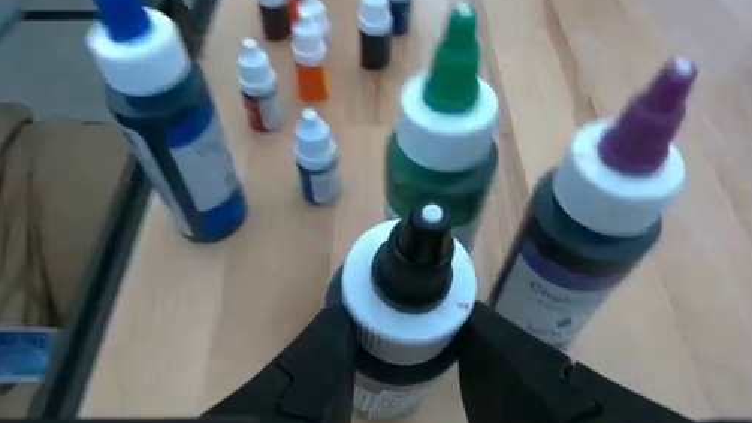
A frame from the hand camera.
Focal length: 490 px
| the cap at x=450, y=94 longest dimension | 1 inch |
